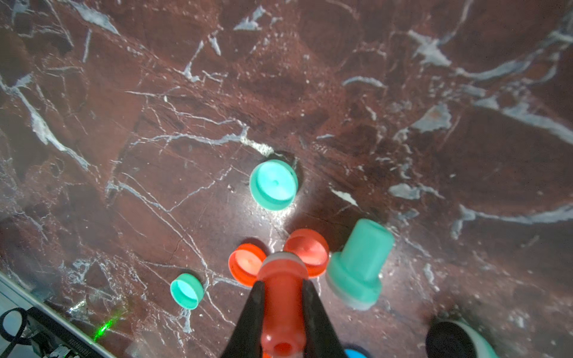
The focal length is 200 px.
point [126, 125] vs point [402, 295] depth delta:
2.8 centimetres
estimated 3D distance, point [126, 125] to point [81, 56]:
5.0 centimetres
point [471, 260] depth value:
9.6 centimetres
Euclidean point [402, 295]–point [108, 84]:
21.9 centimetres
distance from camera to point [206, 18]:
10.3 centimetres
